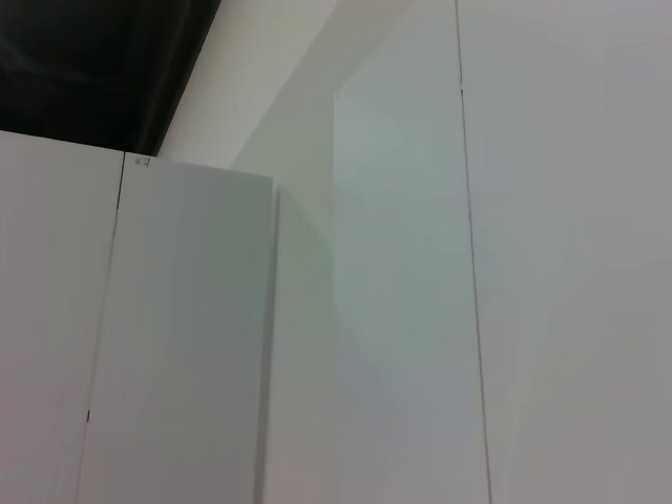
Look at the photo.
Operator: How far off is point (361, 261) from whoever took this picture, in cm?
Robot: 104.6cm
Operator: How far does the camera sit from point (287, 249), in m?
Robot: 1.552m
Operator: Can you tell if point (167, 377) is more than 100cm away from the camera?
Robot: yes
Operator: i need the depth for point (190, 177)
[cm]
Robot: 163.2cm
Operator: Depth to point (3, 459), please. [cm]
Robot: 132.3cm
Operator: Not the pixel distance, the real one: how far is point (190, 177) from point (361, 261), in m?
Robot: 0.752m
